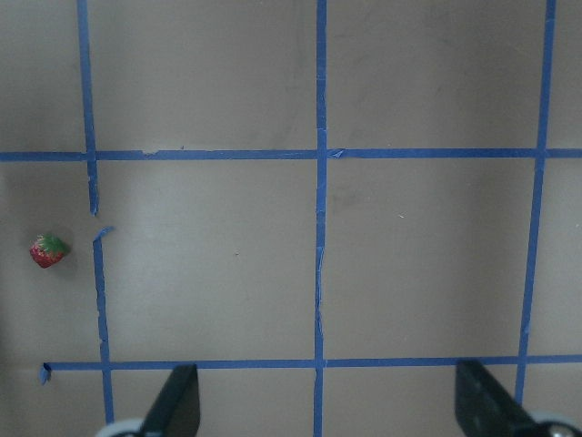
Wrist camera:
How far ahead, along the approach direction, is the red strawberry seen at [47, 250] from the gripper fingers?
0.272 m
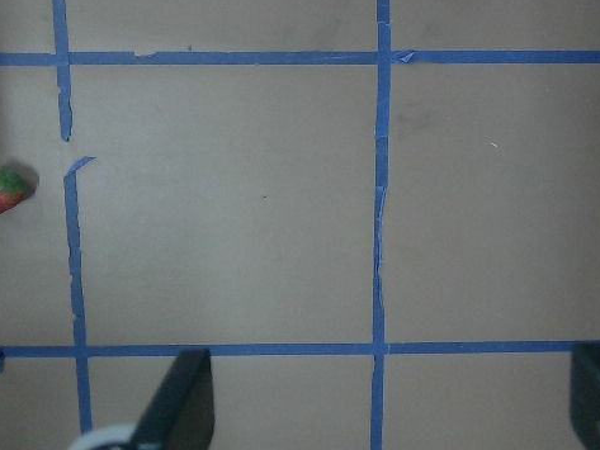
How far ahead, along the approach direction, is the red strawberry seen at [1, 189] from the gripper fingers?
0.272 m
